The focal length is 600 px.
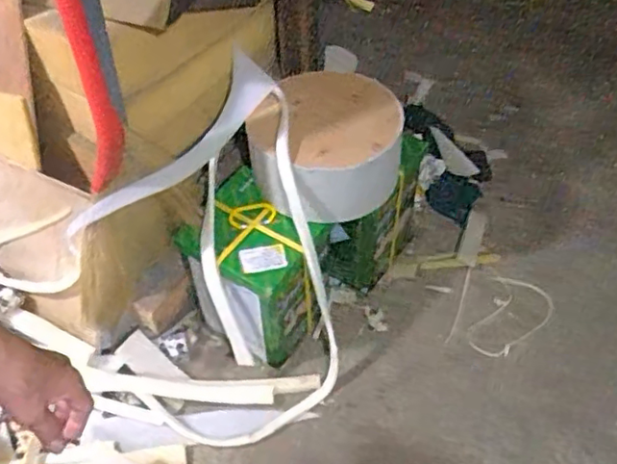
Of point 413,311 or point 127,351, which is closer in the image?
point 127,351

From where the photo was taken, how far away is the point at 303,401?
1334 mm

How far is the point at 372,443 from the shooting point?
128.9 centimetres

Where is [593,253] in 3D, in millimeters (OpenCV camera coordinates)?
(749, 56, 1635)

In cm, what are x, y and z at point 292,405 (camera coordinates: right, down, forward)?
(-3.5, 37.7, 133.0)

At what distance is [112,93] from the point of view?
37.15 inches

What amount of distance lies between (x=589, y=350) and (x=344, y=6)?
975 millimetres

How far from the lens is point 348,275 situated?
146.6 centimetres

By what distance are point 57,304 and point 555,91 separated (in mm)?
1472

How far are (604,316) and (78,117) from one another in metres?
1.290

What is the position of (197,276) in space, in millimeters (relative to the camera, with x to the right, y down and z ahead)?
(-230, 92, 1245)

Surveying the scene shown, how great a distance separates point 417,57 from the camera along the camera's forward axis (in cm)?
192.8

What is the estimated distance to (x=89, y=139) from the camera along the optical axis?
1085mm

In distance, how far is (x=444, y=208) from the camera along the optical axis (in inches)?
66.92

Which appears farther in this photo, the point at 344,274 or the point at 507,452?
the point at 344,274

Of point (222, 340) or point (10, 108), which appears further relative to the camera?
point (222, 340)

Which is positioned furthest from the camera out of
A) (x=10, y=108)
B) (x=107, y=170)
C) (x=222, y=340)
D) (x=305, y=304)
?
(x=222, y=340)

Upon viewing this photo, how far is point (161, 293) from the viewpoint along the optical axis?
4.099 ft

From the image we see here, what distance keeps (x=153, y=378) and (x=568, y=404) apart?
90.9 centimetres

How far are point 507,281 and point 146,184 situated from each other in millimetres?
957

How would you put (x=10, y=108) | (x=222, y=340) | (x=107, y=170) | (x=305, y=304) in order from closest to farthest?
(x=107, y=170)
(x=10, y=108)
(x=305, y=304)
(x=222, y=340)

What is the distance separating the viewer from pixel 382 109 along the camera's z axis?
116.9cm

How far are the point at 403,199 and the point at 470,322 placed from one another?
1.093ft
